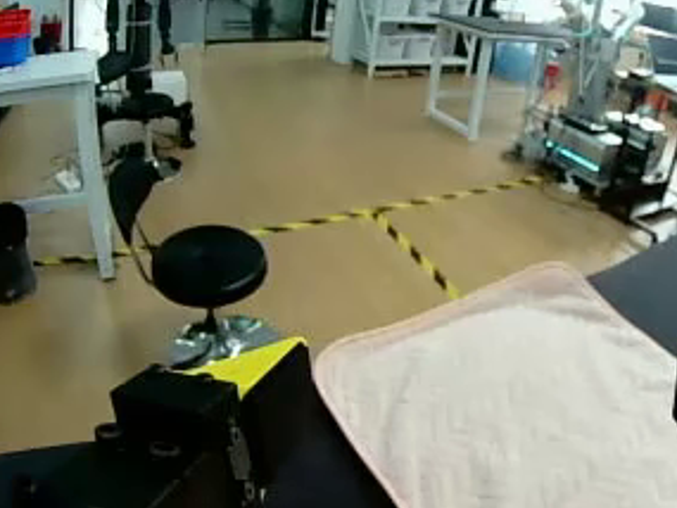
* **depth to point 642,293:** 21.6 in
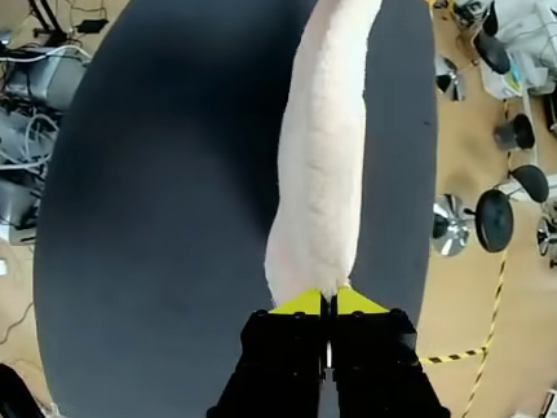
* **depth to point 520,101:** 59.2 in
